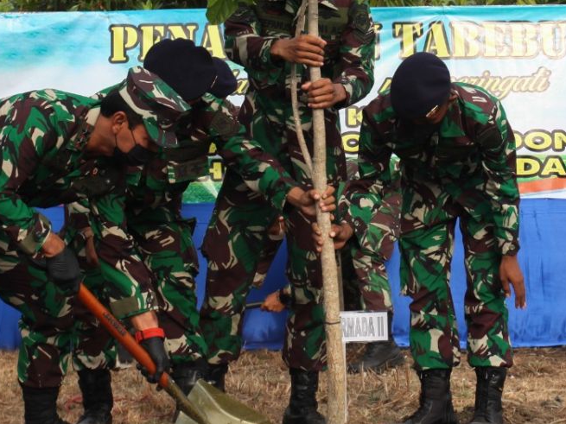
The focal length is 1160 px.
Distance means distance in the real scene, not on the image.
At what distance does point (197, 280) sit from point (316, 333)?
7.41ft

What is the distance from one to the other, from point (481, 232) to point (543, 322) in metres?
2.54

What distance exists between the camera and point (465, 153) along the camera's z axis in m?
5.21

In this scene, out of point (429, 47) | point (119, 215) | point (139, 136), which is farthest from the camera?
point (429, 47)

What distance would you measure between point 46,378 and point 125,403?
1081 mm

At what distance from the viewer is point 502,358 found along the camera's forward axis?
5276 millimetres

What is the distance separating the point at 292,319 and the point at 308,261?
0.29 m

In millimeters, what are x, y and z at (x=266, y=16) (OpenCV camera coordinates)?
(-81, -956, 5666)

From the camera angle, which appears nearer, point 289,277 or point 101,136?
point 101,136

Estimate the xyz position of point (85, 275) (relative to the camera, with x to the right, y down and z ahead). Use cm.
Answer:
(-91, 29, 541)

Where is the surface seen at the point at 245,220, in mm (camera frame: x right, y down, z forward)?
(-180, 42, 5674)

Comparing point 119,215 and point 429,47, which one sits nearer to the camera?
point 119,215

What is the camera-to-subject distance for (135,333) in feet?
16.5

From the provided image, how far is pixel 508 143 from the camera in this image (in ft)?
16.9

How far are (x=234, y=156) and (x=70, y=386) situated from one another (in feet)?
7.10

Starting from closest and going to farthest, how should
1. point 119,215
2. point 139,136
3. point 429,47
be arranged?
point 139,136 < point 119,215 < point 429,47

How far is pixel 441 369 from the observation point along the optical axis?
527 cm

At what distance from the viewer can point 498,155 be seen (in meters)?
5.15

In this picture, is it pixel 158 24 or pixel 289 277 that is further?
pixel 158 24

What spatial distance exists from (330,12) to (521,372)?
8.83ft

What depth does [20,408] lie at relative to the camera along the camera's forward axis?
6327 millimetres

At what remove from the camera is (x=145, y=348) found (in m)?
5.03

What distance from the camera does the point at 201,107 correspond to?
5.60 m
